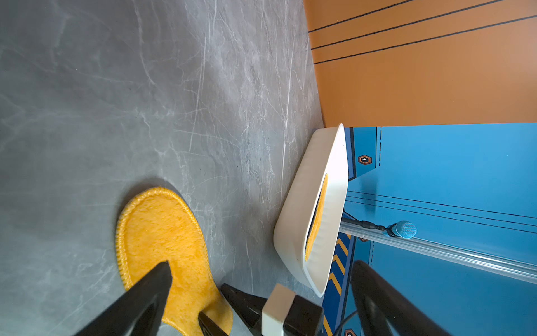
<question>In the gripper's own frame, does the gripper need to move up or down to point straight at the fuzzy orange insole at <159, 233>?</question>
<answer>down</answer>
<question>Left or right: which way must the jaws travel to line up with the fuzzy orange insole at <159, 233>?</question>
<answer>left</answer>
